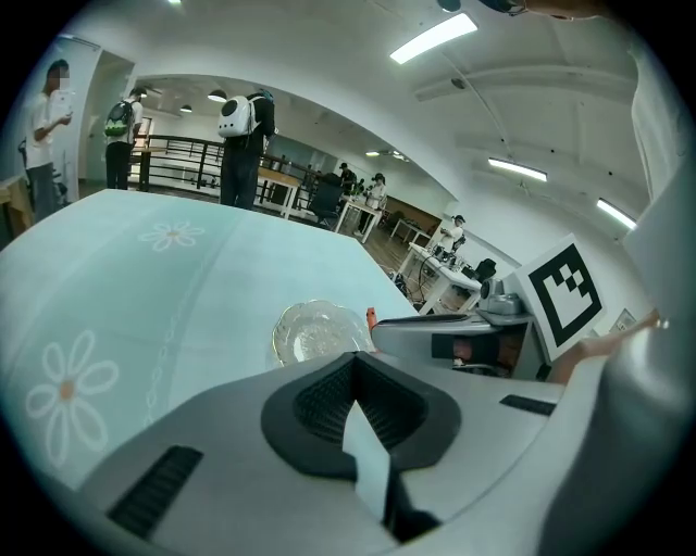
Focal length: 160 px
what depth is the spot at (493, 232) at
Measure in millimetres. Roughly 3212 millimeters.
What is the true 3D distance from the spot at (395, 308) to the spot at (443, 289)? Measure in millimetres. Roughly 1026 millimeters.
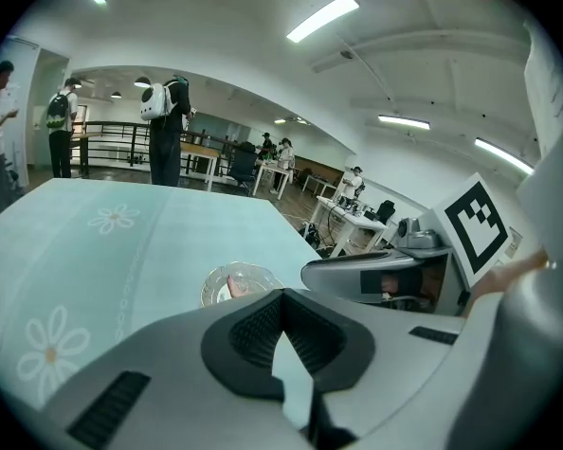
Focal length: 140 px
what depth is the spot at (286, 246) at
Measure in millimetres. Roughly 475 millimeters.
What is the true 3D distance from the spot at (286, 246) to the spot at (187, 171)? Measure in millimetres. Roughly 3009 millimeters.
